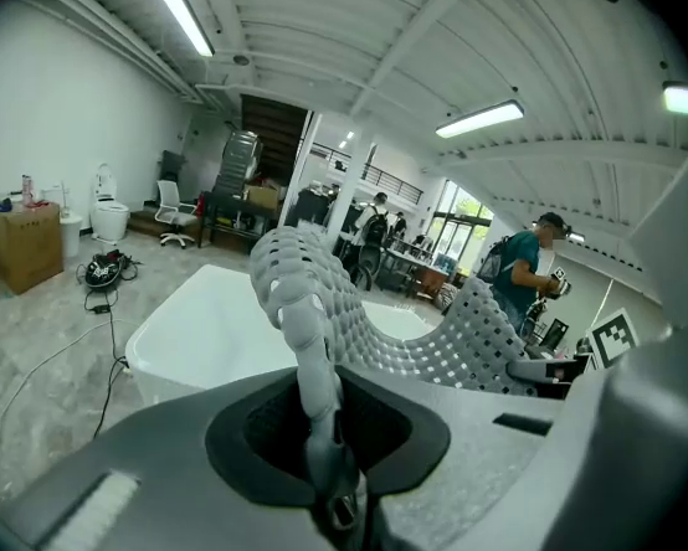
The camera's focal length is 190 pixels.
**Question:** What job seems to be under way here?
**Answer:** No clear task is visible, though a person in a cap is standing nearby and handling something.

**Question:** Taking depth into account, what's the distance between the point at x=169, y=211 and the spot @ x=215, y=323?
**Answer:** around 8.4 ft

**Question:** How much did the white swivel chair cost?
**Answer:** The photo can't show what the chair cost.

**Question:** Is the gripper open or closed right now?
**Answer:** It's hard to tell from this view, because the flexible grey lattice in front doesn't clearly show whether the gripper is open or closed.

